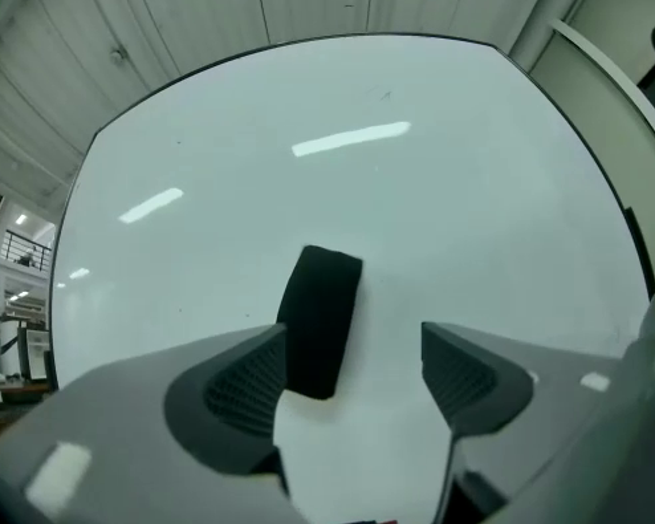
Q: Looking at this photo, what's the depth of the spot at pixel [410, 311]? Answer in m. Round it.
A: About 0.16 meters.
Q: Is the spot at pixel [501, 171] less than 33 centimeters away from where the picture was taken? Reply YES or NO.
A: YES
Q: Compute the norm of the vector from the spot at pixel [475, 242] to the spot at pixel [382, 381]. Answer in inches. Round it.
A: Estimated: 6 inches.
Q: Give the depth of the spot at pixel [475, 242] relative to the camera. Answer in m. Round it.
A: Looks like 0.17 meters.
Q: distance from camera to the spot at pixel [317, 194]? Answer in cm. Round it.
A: Around 19 centimeters.
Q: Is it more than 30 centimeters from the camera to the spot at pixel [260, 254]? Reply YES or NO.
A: NO
